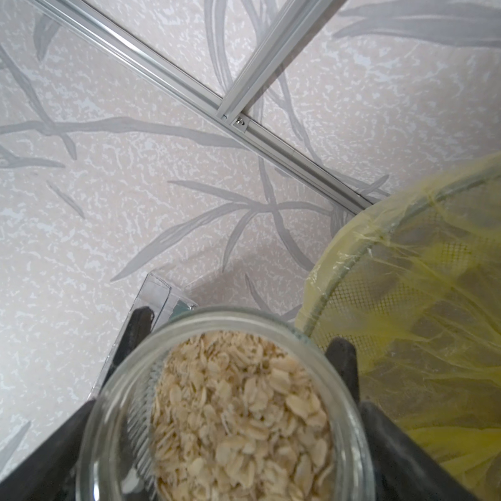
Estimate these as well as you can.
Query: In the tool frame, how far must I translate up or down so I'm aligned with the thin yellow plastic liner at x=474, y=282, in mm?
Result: 27 millimeters down
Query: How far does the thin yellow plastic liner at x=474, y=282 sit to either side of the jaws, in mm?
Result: 189 millimeters right
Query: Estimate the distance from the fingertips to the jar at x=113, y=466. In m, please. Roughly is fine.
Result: 0.04 meters
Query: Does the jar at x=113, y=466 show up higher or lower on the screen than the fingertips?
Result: lower
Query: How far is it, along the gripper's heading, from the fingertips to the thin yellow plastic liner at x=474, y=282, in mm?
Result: 121 millimeters
